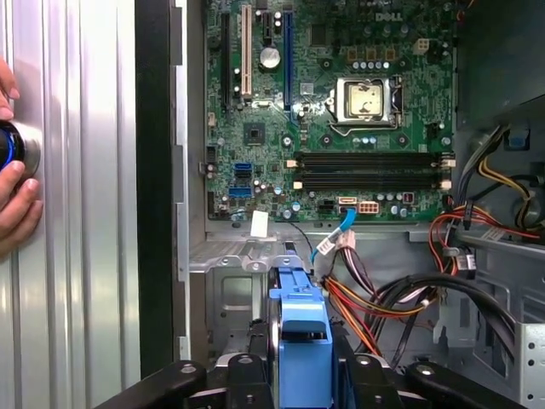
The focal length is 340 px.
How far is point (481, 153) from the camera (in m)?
0.319
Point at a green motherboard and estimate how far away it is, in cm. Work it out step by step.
Pixel: (329, 102)
Opposite edges: (207, 110), (452, 111)
Apparent size = sqrt((452 - 207)^2 + (111 - 110)^2) = 245 px
Physical size ≈ 24.5 cm
Distance from the camera = focal length * physical size / apparent size = 340 * 24.5 / 245 = 34.0 cm
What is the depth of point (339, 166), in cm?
33.1
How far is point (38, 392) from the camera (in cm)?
36.4
